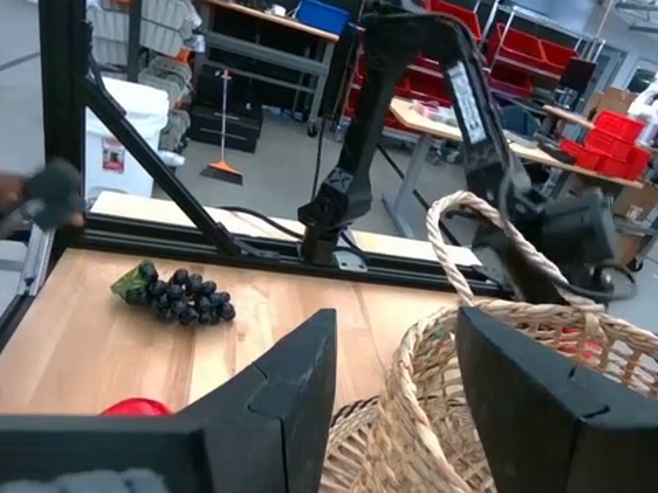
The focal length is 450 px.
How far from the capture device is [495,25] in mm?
4188

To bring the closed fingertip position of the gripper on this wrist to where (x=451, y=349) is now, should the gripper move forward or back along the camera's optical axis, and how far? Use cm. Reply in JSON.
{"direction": "forward", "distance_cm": 31.2}

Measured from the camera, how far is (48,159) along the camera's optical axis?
55.5cm

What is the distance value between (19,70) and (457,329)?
428.1cm

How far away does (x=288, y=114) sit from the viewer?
389.9 cm

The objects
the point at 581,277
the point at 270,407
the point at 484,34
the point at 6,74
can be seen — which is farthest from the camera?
the point at 484,34

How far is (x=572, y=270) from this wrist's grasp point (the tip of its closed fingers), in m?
0.379

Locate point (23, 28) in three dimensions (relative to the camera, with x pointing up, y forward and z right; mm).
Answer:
(2083, 4369, -2900)

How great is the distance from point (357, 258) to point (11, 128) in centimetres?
271.6

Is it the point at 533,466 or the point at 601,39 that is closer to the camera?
the point at 533,466

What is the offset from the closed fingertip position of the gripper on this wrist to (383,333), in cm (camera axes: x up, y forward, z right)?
(-10.6, 52.7, 6.2)

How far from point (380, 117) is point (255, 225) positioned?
0.981ft

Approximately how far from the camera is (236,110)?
11.786 feet

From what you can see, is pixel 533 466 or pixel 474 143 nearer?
pixel 533 466

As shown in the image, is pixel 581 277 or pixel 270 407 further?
pixel 581 277

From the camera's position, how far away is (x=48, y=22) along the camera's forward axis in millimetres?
480

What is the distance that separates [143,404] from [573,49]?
16.956 ft

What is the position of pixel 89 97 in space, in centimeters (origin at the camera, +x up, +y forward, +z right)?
(17.3, 53.0, -27.7)

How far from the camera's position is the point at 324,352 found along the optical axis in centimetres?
8.3

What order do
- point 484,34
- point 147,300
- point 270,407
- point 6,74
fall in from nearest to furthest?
point 270,407, point 147,300, point 6,74, point 484,34

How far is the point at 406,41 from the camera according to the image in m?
0.528

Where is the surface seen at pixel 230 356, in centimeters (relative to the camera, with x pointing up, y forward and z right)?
(-12.9, 52.5, -11.4)

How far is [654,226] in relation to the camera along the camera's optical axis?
3267 millimetres

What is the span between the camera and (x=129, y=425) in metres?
0.036

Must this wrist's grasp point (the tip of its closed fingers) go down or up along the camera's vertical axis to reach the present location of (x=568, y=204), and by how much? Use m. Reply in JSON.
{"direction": "up", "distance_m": 0.062}

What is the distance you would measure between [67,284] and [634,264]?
3.870m

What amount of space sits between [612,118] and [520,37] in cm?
193.9
